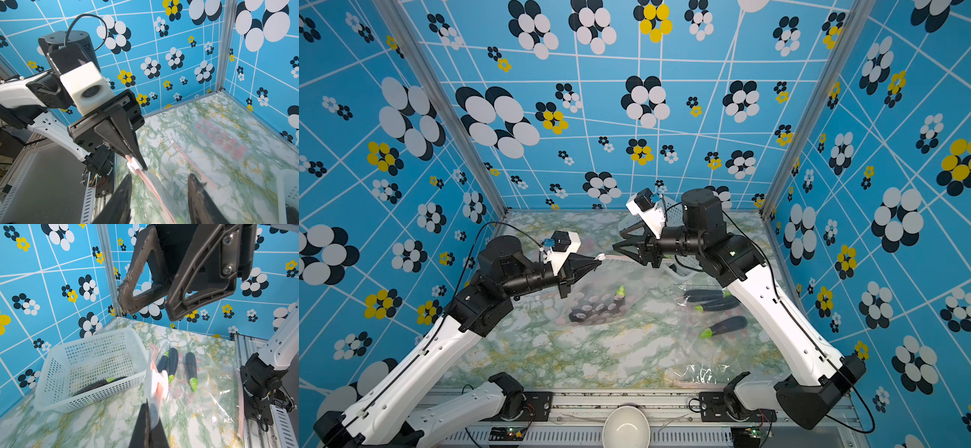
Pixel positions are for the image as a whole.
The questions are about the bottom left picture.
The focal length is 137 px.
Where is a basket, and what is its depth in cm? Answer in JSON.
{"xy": [96, 345], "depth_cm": 61.8}
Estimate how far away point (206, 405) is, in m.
0.46
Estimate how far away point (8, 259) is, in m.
0.43
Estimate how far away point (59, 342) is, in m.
0.64
